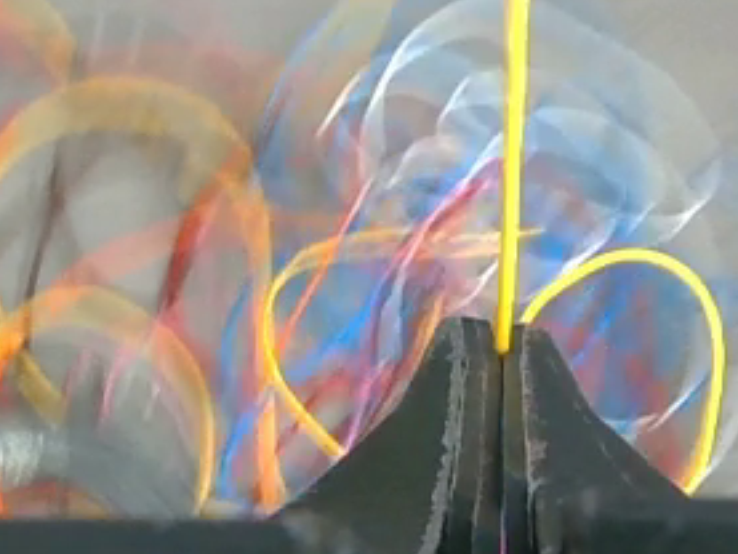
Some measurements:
- distance from pixel column 329, row 33 to pixel column 475, row 185 (centimeters): 8.1
- pixel column 475, row 185 z-depth (centimeters): 41.0
- depth of pixel column 478, row 91 (centimeters): 42.3
- farther from lens, pixel column 147, row 448 or pixel column 329, row 33: pixel column 329, row 33
